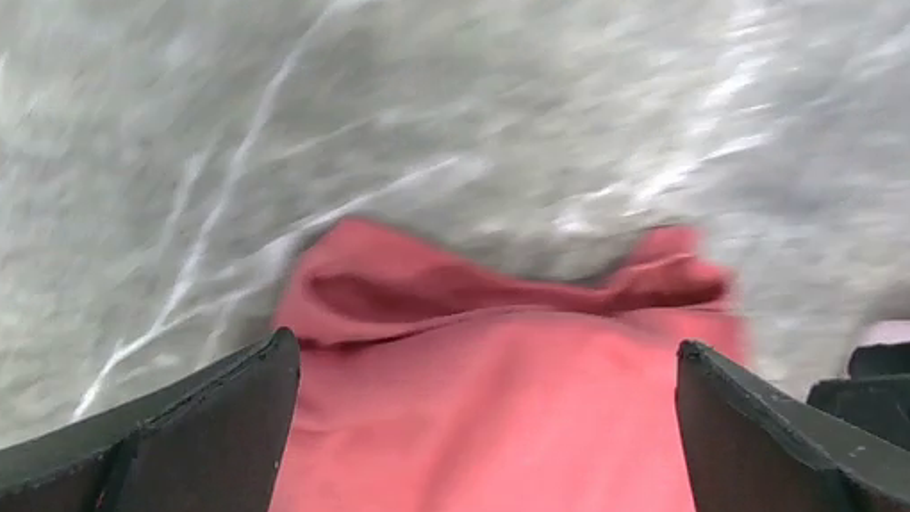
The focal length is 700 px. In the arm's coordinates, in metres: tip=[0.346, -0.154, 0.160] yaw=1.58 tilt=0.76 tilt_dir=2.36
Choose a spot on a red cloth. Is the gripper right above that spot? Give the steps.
Red cloth: pixel (482, 470)
Going straight down, the gripper lands at: (287, 201)
Error right in the picture ~ 0.060 m
Error up in the picture ~ -0.121 m
Picture right, in the arm's axes = (cos(yaw), sin(yaw)) = (cos(1.58), sin(1.58)) = (-0.009, 1.000)
Picture up, in the arm's axes = (-sin(yaw), cos(yaw)) = (-1.000, -0.009)
Move = error right * picture right + error up * picture up = 0.060 * (-0.009, 1.000) + (-0.121) * (-1.000, -0.009) = (0.120, 0.061) m
Goal = tip + move = (0.346, -0.154) + (0.120, 0.061) = (0.466, -0.093) m
Length of the move = sqrt(0.120**2 + 0.061**2) = 0.135 m
Lined up (within 0.02 m)? 0.135 >= 0.02, so no
